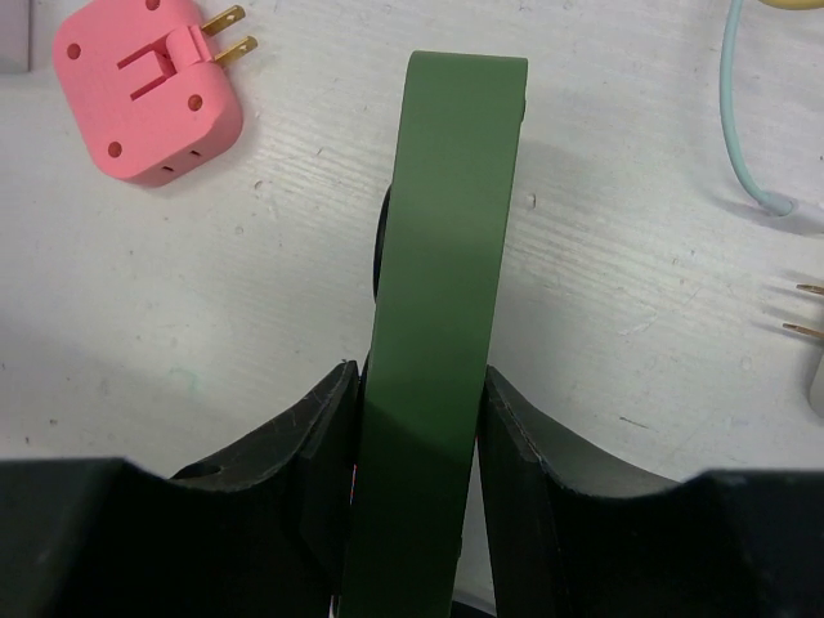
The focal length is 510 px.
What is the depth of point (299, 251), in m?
0.188
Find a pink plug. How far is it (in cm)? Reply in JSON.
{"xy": [152, 102], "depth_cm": 17.8}
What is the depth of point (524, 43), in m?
0.171
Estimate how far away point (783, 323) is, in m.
0.161
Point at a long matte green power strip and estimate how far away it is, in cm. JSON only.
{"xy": [465, 102], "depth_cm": 11.7}
